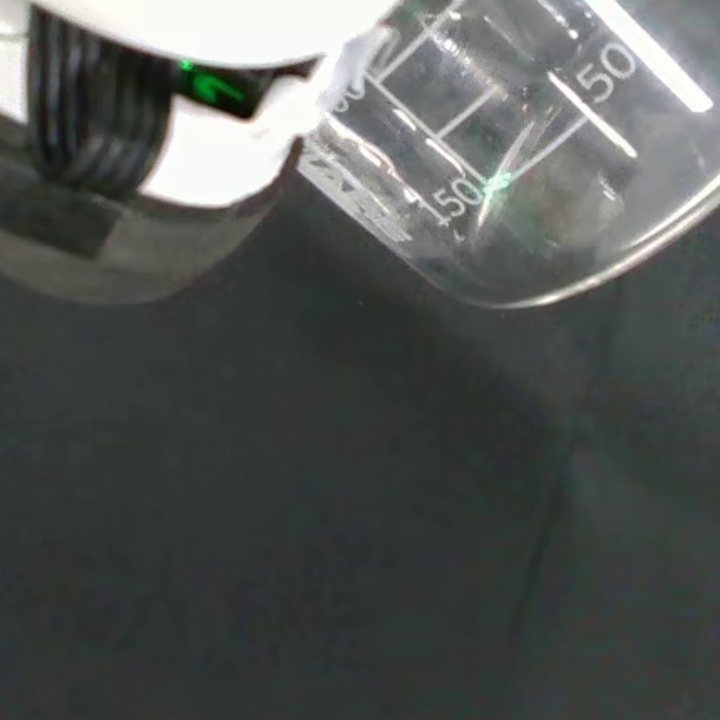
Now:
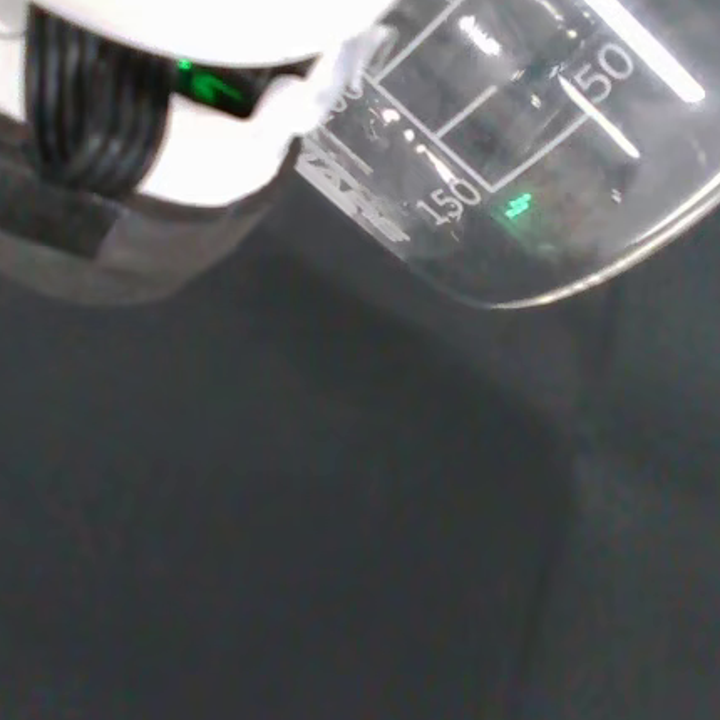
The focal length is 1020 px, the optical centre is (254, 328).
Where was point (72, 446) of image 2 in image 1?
[78, 419]
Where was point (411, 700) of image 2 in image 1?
[405, 688]
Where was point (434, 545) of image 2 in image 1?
[434, 533]
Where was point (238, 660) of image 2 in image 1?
[236, 642]
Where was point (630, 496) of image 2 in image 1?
[626, 493]
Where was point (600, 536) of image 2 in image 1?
[595, 531]
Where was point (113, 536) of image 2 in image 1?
[115, 512]
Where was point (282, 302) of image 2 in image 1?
[292, 282]
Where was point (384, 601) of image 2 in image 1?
[382, 588]
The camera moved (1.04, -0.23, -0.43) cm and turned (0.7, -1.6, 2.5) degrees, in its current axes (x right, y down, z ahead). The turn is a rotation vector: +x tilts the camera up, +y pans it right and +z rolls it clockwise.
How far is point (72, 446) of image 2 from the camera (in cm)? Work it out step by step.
Same point in image 1: (78, 419)
Lens distortion: small
Without the rotation = (78, 419) rotated by (-0.7, 1.6, -2.5) degrees = (111, 438)
Shift in x = 111 - 72 = 39 px
Pixels from centre = 111 - 254 = -143 px
Depth = (focal length * move right - pixels from centre * move ahead) / shift = (1020 * 1.04 - (-143) * (-0.43)) / 39 = (1060.8 - 61.49) / 39 = 999.31 / 39 = 25.6 cm
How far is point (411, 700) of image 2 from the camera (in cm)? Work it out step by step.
Same point in image 1: (405, 688)
Lens distortion: small
Without the rotation = (405, 688) rotated by (-0.7, 1.6, -2.5) degrees = (451, 696)
Shift in x = 451 - 411 = 40 px
Pixels from centre = 451 - 254 = 197 px
Depth = (focal length * move right - pixels from centre * move ahead) / shift = (1020 * 1.04 - 197 * (-0.43)) / 40 = (1060.8 - (-84.71)) / 40 = 1145.51 / 40 = 28.6 cm
